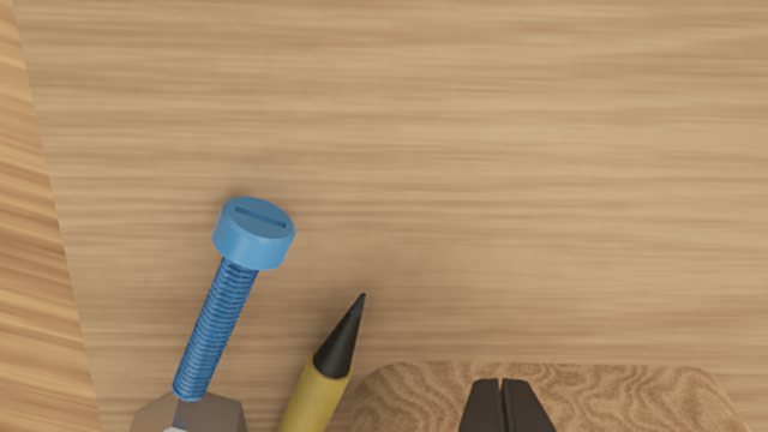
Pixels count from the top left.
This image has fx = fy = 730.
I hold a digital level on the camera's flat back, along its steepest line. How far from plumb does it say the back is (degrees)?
59°
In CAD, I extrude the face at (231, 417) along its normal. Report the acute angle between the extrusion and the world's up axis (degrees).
90°
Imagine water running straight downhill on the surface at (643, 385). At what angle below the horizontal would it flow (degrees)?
90°
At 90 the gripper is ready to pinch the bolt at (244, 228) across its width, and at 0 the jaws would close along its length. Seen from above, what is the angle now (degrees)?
65°
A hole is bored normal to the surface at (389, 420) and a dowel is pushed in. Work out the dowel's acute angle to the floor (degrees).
0°
